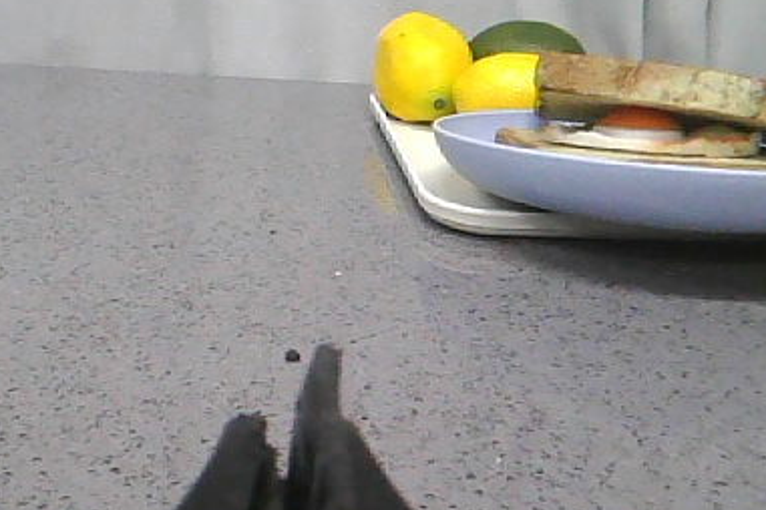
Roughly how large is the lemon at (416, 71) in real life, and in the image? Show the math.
Actual size ≈ 6.9 cm
Opposite edges: (400, 117), (435, 18)
Size in the image = √((435 - 400)² + (117 - 18)²) = 105 px
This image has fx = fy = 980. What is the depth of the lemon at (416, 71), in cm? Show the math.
Depth = focal length × actual size / size in the image = 980 × 6.9 / 105 = 64.4 cm
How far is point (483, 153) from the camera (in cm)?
43.2
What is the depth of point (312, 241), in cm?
44.9
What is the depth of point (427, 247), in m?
0.451
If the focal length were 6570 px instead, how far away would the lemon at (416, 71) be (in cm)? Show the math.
Depth = focal length × actual size / size in the image = 6570 × 6.9 / 105 = 431.7 cm
